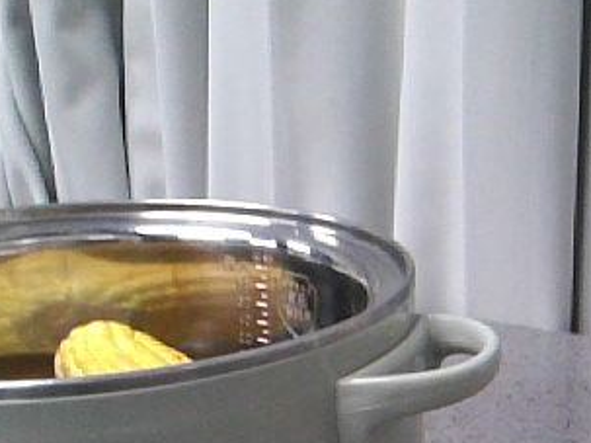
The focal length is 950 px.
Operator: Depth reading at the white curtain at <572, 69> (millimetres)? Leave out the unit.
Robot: 670
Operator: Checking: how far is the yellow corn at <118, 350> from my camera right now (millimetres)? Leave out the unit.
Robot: 403
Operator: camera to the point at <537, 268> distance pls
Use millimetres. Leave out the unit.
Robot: 697
